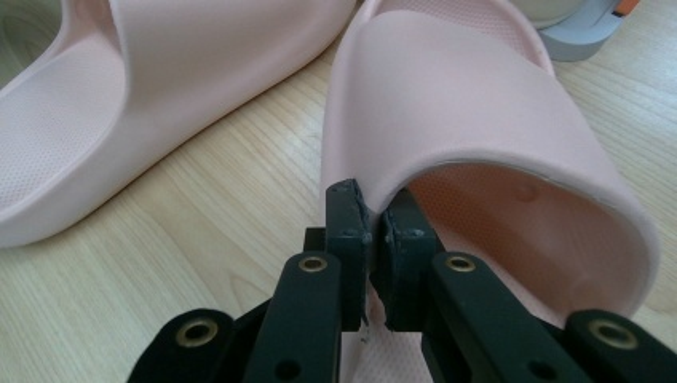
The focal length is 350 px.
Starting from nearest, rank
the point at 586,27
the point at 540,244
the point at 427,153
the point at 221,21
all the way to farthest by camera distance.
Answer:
the point at 427,153 → the point at 540,244 → the point at 221,21 → the point at 586,27

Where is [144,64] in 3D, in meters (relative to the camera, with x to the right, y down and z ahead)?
(-0.085, -0.056, 0.152)

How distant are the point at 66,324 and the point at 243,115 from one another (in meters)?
0.139

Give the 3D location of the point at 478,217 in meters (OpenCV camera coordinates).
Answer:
(0.066, 0.013, 0.162)

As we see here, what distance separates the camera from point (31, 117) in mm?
184

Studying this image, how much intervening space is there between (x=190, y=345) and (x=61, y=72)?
8.44 inches

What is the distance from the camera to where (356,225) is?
3.13 inches

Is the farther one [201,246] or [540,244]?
[201,246]

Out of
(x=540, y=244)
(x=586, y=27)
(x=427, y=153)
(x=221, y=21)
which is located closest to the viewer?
(x=427, y=153)

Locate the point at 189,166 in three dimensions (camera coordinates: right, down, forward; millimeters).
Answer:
(-83, -14, 194)

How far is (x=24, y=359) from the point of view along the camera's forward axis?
0.545ft

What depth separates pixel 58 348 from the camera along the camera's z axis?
16.6cm

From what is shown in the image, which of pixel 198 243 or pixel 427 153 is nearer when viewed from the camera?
pixel 427 153

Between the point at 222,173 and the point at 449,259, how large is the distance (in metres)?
0.147

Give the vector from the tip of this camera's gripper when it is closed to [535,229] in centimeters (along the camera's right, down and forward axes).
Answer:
(7.3, 0.9, 3.0)

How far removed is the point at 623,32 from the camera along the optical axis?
7.56 inches

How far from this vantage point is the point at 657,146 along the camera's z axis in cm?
16.7

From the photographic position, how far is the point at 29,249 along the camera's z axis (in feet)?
0.614

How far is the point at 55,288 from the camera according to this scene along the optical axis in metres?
0.177

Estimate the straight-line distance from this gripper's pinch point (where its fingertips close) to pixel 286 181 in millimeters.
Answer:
80

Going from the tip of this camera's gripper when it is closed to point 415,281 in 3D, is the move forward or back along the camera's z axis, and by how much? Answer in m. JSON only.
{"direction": "back", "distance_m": 0.036}

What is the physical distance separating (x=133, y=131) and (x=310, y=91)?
9.5 cm

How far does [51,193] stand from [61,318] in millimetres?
62

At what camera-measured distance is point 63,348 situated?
0.544ft

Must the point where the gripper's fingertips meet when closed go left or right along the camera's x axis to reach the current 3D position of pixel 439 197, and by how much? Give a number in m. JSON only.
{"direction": "right", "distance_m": 0.040}

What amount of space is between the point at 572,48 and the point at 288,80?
156 millimetres

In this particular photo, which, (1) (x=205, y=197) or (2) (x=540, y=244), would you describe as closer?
(2) (x=540, y=244)
